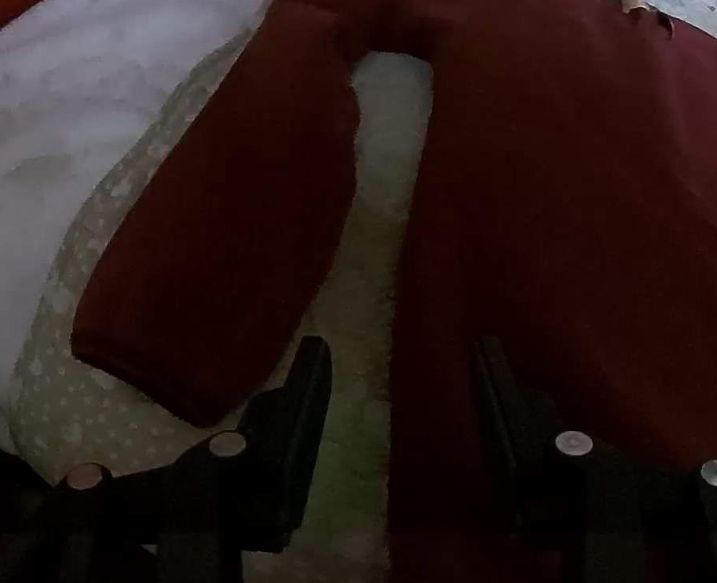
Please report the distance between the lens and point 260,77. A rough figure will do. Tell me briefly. The camera is 0.23 meters from point 260,77.
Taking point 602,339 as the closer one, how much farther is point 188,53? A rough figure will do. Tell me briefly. 0.08 meters behind.
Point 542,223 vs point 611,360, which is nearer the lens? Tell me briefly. The closer one is point 611,360.
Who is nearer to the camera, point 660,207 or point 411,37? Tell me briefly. Point 660,207 is nearer.
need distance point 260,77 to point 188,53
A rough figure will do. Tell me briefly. Close to 0.09 meters.
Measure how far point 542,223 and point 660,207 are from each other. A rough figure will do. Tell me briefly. Somewhere around 0.08 meters.
